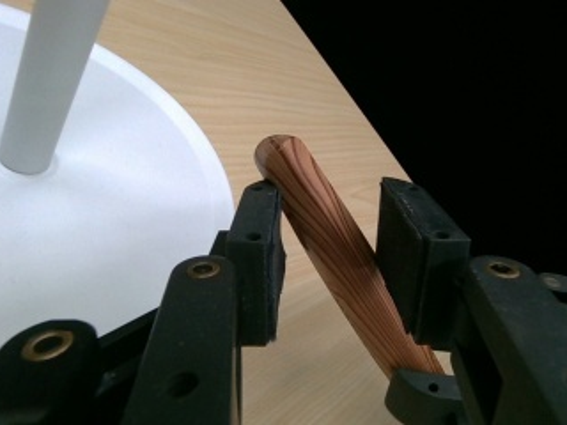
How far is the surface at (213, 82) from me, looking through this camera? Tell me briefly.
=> The distance from the camera to the surface at (213, 82) is 12.6 inches.
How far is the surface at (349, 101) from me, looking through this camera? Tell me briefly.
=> The distance from the camera to the surface at (349, 101) is 19.0 inches.
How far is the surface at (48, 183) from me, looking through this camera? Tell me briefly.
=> The distance from the camera to the surface at (48, 183) is 6.9 inches.
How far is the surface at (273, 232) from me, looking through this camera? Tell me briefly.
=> The distance from the camera to the surface at (273, 232) is 3.5 inches.
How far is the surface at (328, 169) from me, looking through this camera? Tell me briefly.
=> The distance from the camera to the surface at (328, 169) is 13.8 inches.
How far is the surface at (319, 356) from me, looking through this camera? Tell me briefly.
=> The distance from the camera to the surface at (319, 356) is 8.7 inches.
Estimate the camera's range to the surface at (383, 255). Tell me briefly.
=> From the viewpoint of this photo, the surface at (383, 255) is 4.1 inches away.
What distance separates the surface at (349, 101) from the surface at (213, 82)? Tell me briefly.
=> The straight-line distance between the surface at (349, 101) and the surface at (213, 82) is 8.6 inches.
